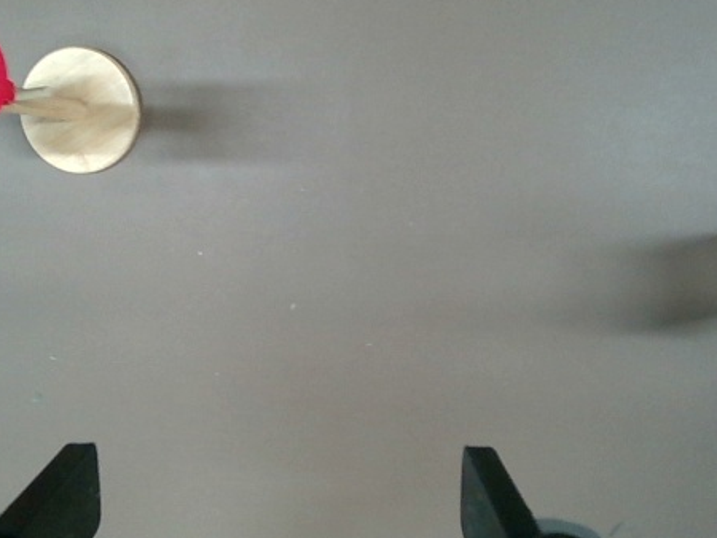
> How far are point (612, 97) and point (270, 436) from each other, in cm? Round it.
I get 47 cm.
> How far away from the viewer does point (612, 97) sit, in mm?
572 mm, roughly.
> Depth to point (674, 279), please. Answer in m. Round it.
About 0.60 m from the camera.
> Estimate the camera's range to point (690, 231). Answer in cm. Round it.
Depth: 59 cm.
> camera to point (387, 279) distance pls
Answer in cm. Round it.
It's 61 cm away.
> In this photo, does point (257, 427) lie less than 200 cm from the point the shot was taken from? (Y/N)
Y
